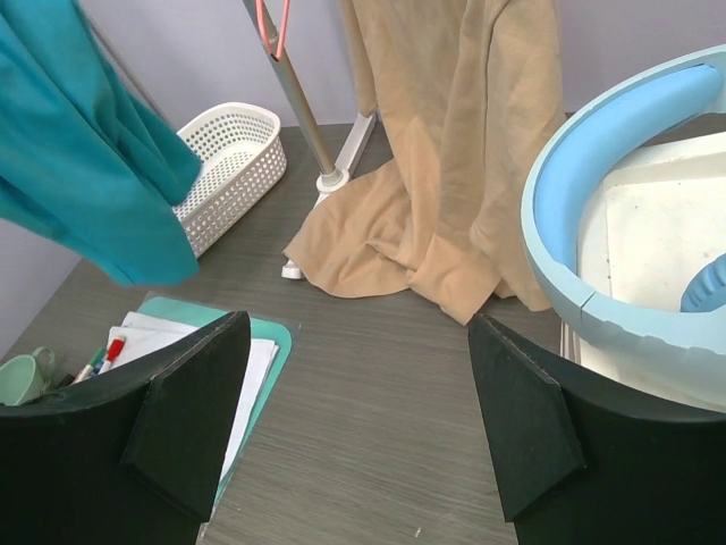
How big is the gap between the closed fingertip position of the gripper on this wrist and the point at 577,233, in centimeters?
13.9

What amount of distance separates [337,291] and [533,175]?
0.389 meters

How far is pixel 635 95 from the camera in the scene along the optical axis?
23.4 cm

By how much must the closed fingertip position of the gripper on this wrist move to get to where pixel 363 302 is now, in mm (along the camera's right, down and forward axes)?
(2, 21, 426)

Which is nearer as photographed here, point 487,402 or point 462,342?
point 487,402

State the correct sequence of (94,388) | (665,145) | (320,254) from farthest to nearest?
(320,254)
(665,145)
(94,388)

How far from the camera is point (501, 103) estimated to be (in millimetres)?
273

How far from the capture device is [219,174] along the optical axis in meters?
0.858

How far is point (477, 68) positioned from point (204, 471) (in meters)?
0.296

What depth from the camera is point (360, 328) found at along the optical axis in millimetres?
555

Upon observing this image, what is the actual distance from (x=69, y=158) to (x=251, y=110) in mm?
454

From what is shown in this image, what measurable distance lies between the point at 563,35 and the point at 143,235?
592 mm

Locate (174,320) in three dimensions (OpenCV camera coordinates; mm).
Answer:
(-284, 72, 659)

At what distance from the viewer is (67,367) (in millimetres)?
675

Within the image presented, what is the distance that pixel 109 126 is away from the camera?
1.405 feet

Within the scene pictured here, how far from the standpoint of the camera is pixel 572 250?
20.7 centimetres

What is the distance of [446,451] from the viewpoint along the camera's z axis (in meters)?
0.439

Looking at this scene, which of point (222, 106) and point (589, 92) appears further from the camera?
point (222, 106)

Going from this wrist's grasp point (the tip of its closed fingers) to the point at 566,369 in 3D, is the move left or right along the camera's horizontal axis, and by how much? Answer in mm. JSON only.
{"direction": "right", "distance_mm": 47}

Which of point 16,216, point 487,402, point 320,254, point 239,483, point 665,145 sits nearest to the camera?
point 487,402

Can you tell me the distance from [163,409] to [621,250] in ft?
0.781

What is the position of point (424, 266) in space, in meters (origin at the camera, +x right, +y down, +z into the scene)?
(0.069, -0.007, 0.506)

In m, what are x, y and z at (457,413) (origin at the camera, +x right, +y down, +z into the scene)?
(0.096, 0.146, 0.456)

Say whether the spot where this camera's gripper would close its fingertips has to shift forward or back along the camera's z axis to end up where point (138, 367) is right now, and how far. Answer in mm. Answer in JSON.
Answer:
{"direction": "back", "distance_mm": 53}

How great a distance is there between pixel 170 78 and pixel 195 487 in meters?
0.963

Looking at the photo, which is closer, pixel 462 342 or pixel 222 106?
pixel 462 342

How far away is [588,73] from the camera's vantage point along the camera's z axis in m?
0.627
